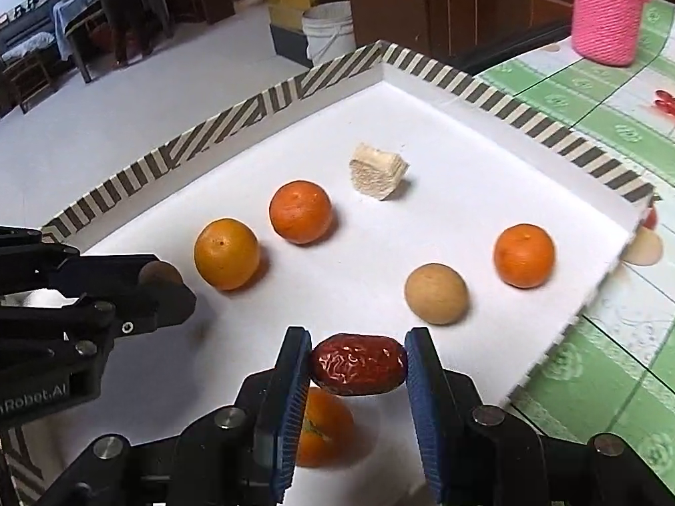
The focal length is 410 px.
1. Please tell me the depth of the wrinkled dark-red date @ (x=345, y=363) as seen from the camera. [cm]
11.1
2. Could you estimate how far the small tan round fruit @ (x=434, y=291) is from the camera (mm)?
167
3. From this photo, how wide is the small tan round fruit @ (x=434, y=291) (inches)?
1.1
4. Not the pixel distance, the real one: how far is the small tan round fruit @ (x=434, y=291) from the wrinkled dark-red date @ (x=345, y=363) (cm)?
6.7
